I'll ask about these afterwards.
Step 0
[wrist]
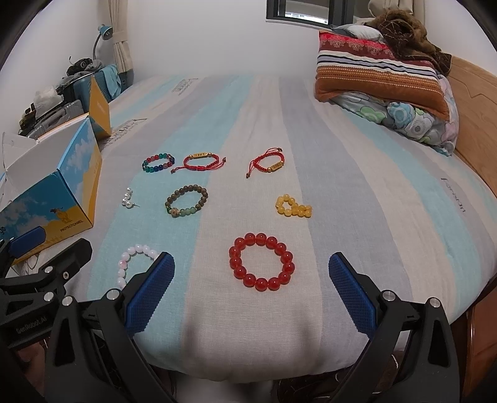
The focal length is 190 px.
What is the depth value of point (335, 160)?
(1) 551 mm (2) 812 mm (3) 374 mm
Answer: (3)
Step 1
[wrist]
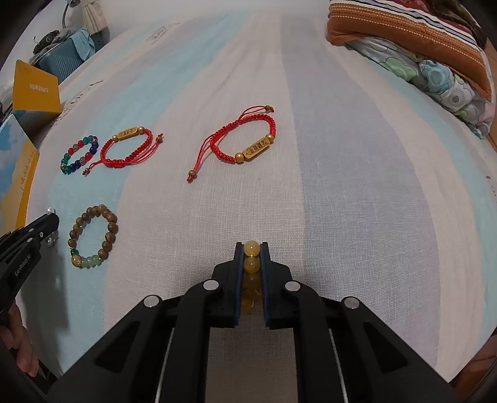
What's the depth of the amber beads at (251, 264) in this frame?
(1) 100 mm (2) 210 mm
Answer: (1)
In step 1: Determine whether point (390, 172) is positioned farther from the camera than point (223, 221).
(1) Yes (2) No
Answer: (1)
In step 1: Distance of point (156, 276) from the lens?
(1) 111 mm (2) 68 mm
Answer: (1)
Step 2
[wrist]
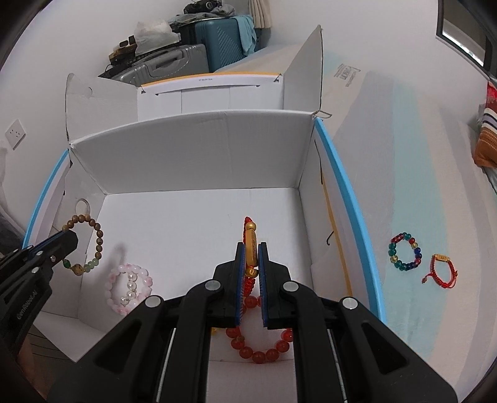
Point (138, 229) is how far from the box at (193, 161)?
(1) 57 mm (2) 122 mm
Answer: (2)
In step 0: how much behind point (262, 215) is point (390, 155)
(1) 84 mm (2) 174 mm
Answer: (2)
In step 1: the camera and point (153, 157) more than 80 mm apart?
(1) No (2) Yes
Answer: (2)
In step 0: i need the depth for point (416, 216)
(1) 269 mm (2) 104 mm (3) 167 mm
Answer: (1)
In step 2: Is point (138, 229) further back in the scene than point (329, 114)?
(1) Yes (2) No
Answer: (2)
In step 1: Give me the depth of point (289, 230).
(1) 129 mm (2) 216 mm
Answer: (1)
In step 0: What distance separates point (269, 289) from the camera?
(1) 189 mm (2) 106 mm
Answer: (1)
